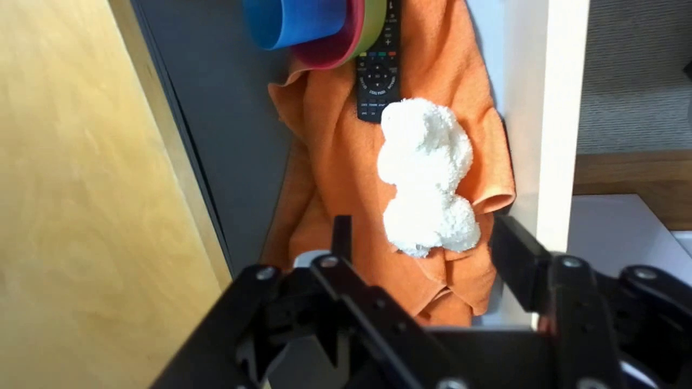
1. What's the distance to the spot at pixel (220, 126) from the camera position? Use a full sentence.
Relative to the camera, the spot at pixel (220, 126) sits at a depth of 41.6 centimeters.
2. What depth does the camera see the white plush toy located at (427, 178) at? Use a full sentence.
Along the camera's viewing axis, the white plush toy located at (427, 178) is 39.3 centimeters out.
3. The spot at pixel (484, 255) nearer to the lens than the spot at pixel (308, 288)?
No.
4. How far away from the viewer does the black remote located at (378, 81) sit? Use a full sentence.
In this image, the depth of the black remote located at (378, 81) is roughly 41.6 centimeters.
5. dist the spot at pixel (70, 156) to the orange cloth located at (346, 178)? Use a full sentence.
The segment joining the spot at pixel (70, 156) and the orange cloth located at (346, 178) has a length of 26.5 centimeters.
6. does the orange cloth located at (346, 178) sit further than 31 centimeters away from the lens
Yes.
